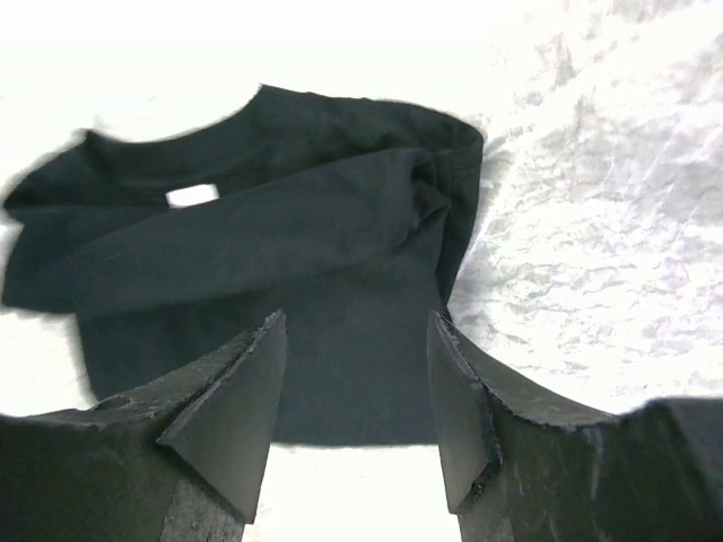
In this picture, how far from the camera is point (411,140)? Report lengths in cm. A rough figure will do. Answer: 25 cm.
What distance separates point (154,164) from the camera? Report lengths in cm. A rough figure will do. Answer: 28 cm.
how far away is point (92,17) from point (651,139)
Report lengths in cm. A rough figure will do. Answer: 33 cm.
I'd like the distance from the camera to point (685,338). Report lengths in cm. A rough figure will do. Answer: 26 cm.
Need depth of point (236,125) from the camera. Report lengths in cm. A rough figure will do. Answer: 26 cm.
Distance of point (651,139) from the lens? Report lengths in cm. A rough figure will do. Answer: 23 cm.
how about point (92,17), is it farther than 10 cm from the camera Answer: Yes.
What distance separates point (185,95) from the camera? Report lengths in cm. A rough figure will do. Answer: 27 cm.
